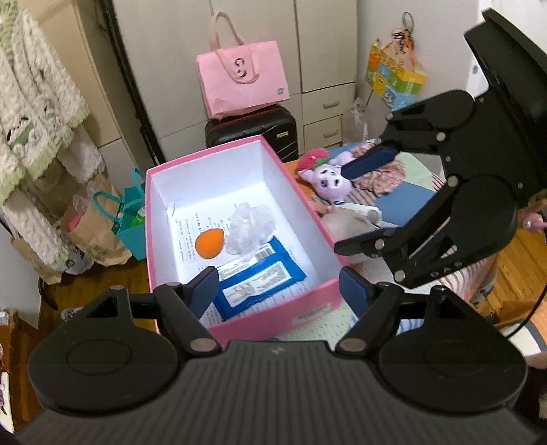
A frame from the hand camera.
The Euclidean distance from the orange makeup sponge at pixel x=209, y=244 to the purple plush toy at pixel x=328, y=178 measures 22.6 centimetres.
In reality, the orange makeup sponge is 4.5 centimetres wide.
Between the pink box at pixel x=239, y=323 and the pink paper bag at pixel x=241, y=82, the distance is 85.5 centimetres.
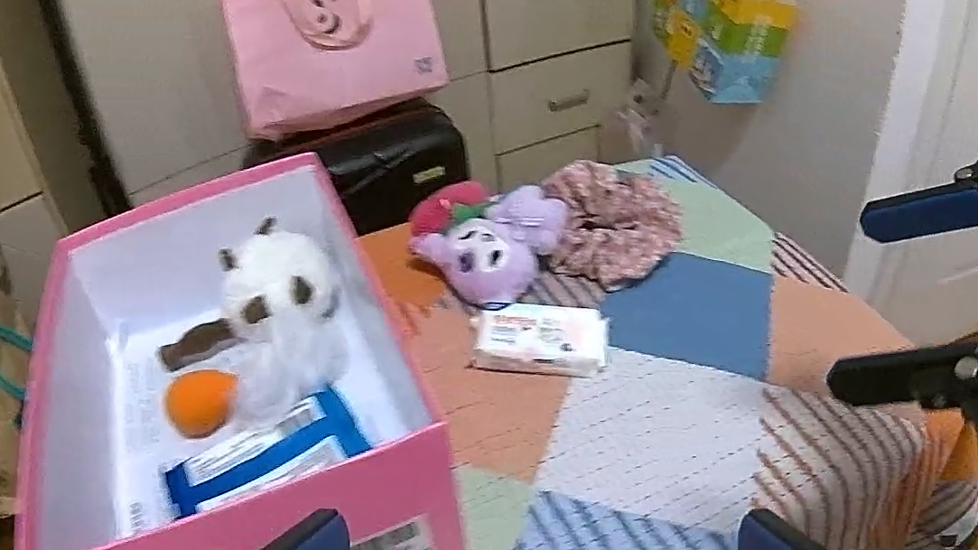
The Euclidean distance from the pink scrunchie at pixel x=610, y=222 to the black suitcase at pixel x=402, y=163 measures 57.2 centimetres.
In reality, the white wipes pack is 4.4 centimetres wide.
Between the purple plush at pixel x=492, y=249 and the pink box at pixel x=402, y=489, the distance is 23.3 centimetres.
